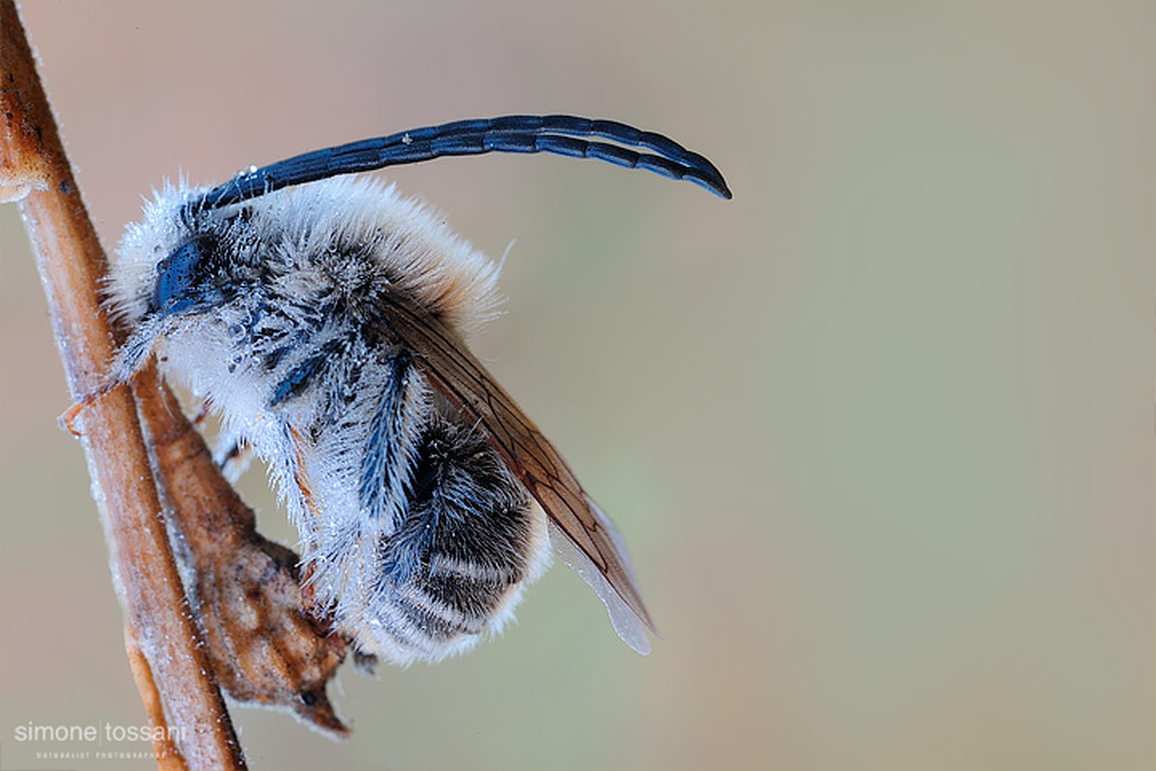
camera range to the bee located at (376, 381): 3.2 cm
